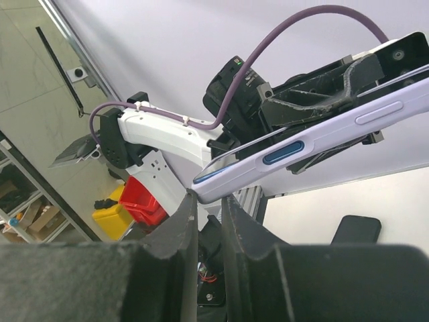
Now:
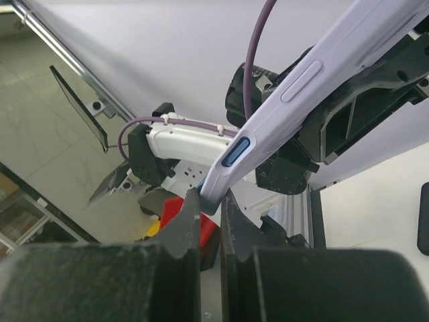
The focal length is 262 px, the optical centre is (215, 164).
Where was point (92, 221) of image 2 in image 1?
[56, 173]
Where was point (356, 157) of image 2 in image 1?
[306, 177]
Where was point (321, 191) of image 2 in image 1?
[269, 199]
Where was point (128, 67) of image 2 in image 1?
[117, 44]
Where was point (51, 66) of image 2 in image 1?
[37, 27]
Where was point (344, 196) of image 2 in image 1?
[284, 210]
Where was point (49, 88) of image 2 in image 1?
[32, 24]
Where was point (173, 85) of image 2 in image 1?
[157, 73]
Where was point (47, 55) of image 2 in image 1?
out of view
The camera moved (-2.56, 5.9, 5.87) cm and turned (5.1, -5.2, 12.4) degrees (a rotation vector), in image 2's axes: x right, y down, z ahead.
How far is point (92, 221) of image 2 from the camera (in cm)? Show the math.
In image 1: (56, 173)
Lens distortion: small
Without the rotation = (56, 173) rotated by (-5.1, 5.2, -12.4) degrees = (93, 226)
Parallax in y = 226 - 221 = 5 px, too small to triangulate
Depth by eye ~ 252.3 cm
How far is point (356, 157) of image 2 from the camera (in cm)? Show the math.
In image 1: (306, 177)
Lens distortion: small
Without the rotation = (306, 177) rotated by (-5.1, 5.2, -12.4) degrees = (337, 178)
Parallax in y = 178 - 157 = 21 px
Pixels from centre = 178 - 164 = 14 px
Depth = (focal length * move down - pixels from centre * move ahead) / parallax = (262 * 5.9 - 14 * 5.87) / 21 = (1545.8 - 82.18) / 21 = 1463.62 / 21 = 69.7 cm
